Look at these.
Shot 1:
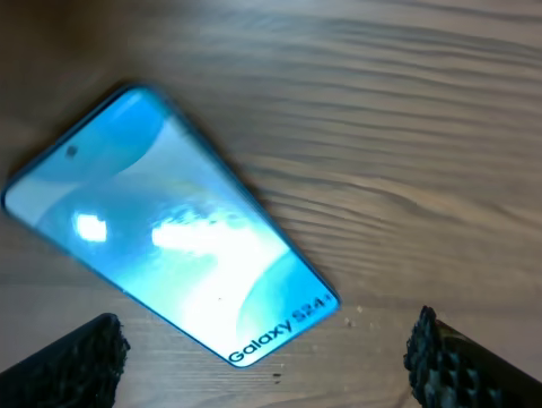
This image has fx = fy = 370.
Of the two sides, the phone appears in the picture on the left.
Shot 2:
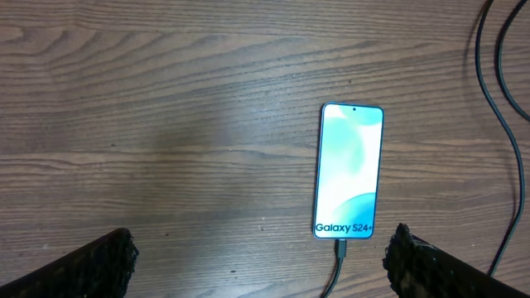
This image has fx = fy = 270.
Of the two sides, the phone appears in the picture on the right.
